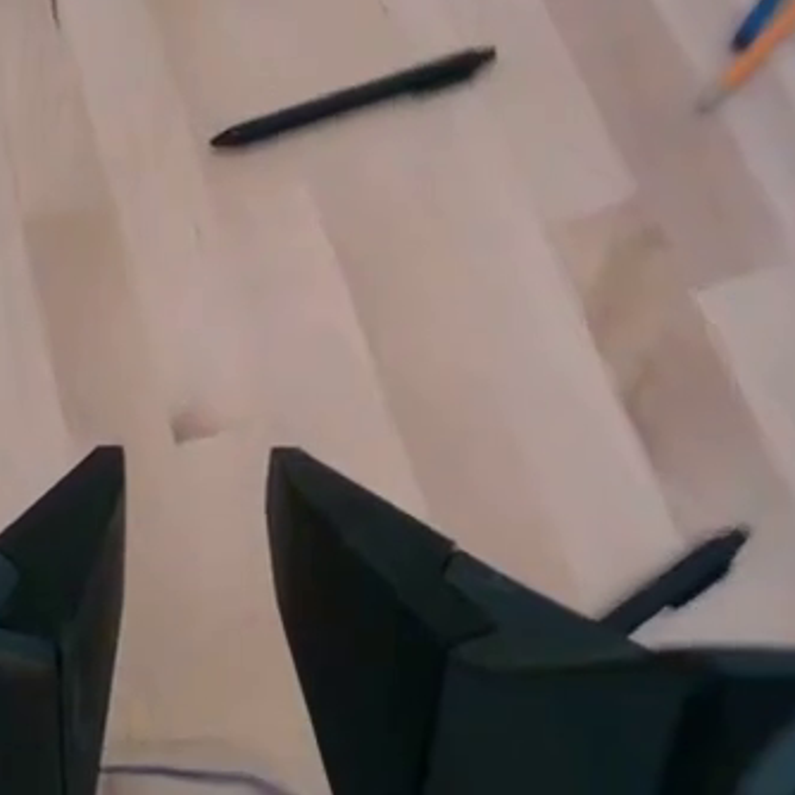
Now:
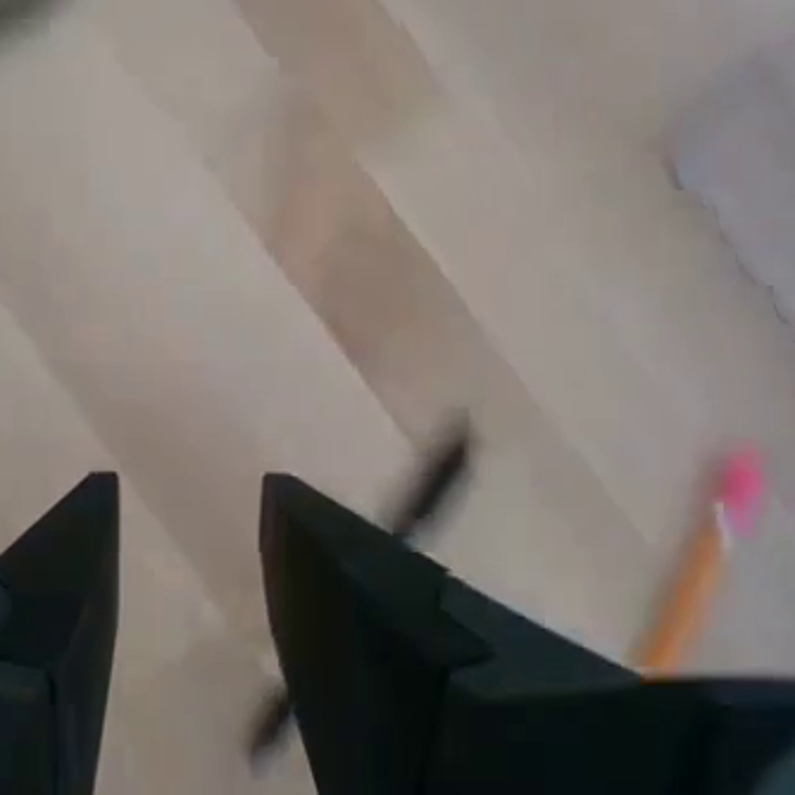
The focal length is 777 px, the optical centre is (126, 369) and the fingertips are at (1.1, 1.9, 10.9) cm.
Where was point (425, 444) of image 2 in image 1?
[694, 537]
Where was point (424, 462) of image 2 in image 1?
[686, 550]
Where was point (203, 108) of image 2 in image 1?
[559, 200]
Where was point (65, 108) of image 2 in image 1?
[446, 166]
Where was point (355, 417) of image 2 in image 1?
[632, 494]
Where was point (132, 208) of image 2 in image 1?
[478, 257]
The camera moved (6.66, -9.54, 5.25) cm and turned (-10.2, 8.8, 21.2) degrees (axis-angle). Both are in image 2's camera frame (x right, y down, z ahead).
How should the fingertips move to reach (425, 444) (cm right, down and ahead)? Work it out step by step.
Match in image 1: (694, 537)
Lens distortion: small
With the camera's turn undone = (694, 537) rotated by (10.2, -8.8, -21.2) degrees = (526, 215)
Parallax in y = 215 - 444 = -229 px
Pixels from centre = 215 - 369 = -154 px
Depth = (focal length * move down - pixels from centre * move ahead) / parallax = (777 * (-9.54) - (-154) * 5.25) / (-229) = (-7412.58 - (-808.5)) / (-229) = -6604.08 / (-229) = 28.8 cm
Right of the camera = (x - centre x) * depth / focal length = (425 - 126) * 28.8 / 777 = 11.1 cm
Down from the camera = (y - centre y) * depth / focal length = (444 - 369) * 28.8 / 777 = 2.8 cm
From the fingertips = (right, down, depth) - fingertips = (11.1, 2.8, 28.8) - (1.1, 1.9, 10.9) = (10.0, 0.9, 17.9) cm
Between the fingers? no
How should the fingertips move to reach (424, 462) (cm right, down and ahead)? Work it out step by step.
Match in image 1: (686, 550)
Lens distortion: small
With the camera's turn undone = (686, 550) rotated by (10.2, -8.8, -21.2) degrees = (522, 229)
Parallax in y = 229 - 462 = -233 px
Pixels from centre = 229 - 369 = -140 px
Depth = (focal length * move down - pixels from centre * move ahead) / parallax = (777 * (-9.54) - (-140) * 5.25) / (-233) = (-7412.58 - (-735)) / (-233) = -6677.58 / (-233) = 28.7 cm
Right of the camera = (x - centre x) * depth / focal length = (424 - 126) * 28.7 / 777 = 11.0 cm
Down from the camera = (y - centre y) * depth / focal length = (462 - 369) * 28.7 / 777 = 3.4 cm
From the fingertips = (right, down, depth) - fingertips = (11.0, 3.4, 28.7) - (1.1, 1.9, 10.9) = (9.9, 1.5, 17.8) cm
Between the fingers? no
